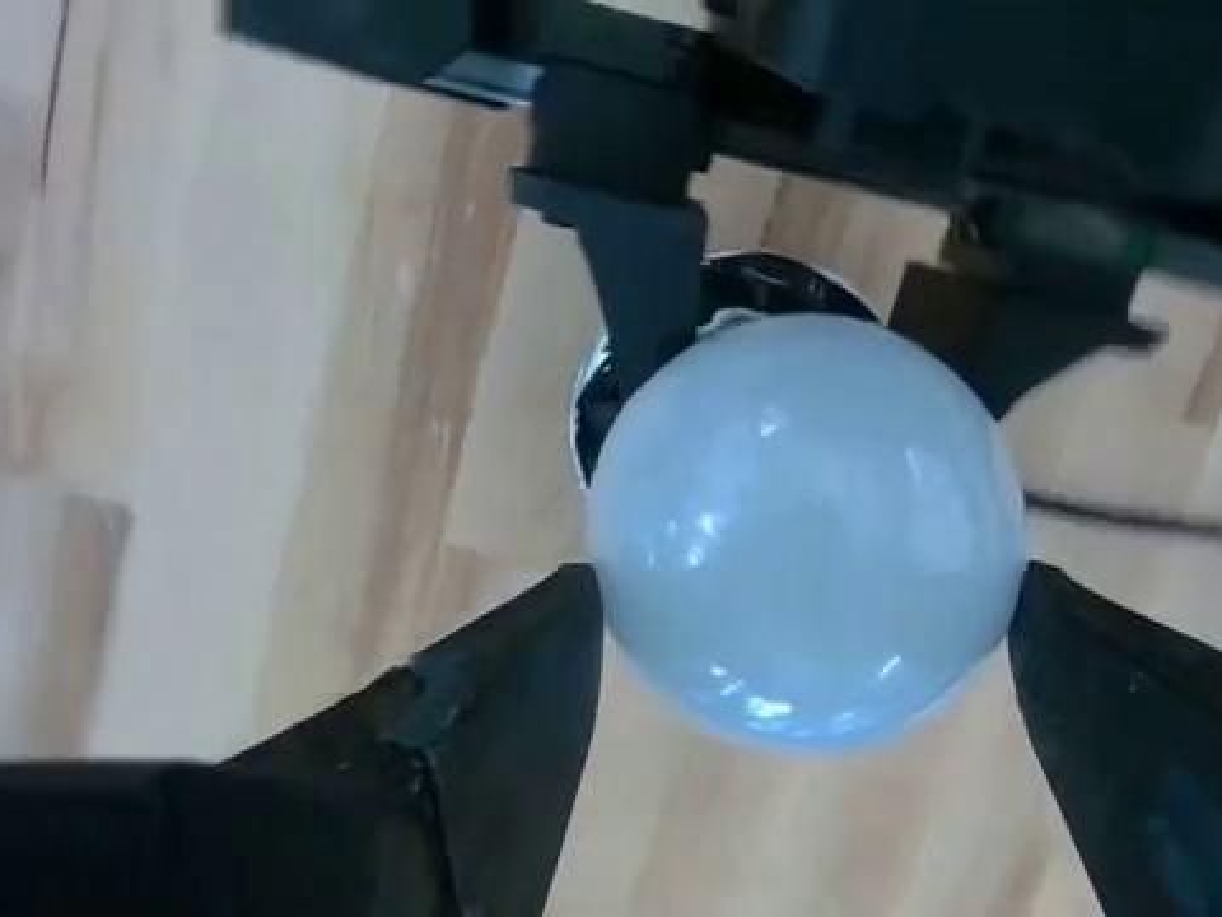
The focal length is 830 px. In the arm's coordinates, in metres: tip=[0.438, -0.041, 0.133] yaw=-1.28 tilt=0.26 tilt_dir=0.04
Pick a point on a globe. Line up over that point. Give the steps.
Globe: pixel (803, 520)
Where the gripper would land: (810, 600)
Offset right in the picture ≈ -0.003 m
Offset up in the picture ≈ 0.012 m
Picture right, in the arm's axes = (cos(yaw), sin(yaw)) = (cos(-1.28), sin(-1.28)) = (0.287, -0.958)
Picture up, in the arm's axes = (-sin(yaw), cos(yaw)) = (0.958, 0.287)
Move = offset right * picture right + offset up * picture up = -0.003 * (0.287, -0.958) + 0.012 * (0.958, 0.287) = (0.011, 0.006) m
New position = tip + move = (0.438, -0.041) + (0.011, 0.006) = (0.449, -0.035) m
Length of the move = sqrt(0.011^2 + 0.006^2) = 0.013 m
Lined up already (within 0.02 m)? 0.013 < 0.02, so yes
